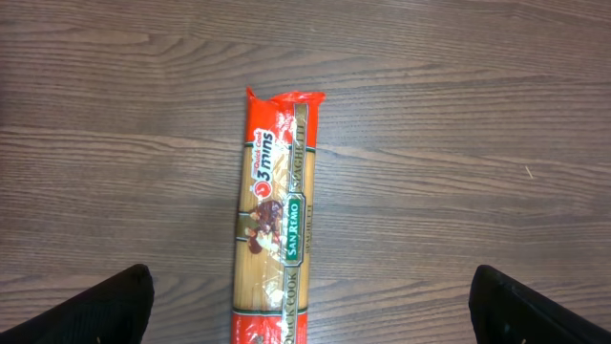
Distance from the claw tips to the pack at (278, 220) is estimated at 24.3cm.
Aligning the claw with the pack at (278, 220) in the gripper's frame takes 3.0cm left and 12.2cm down.
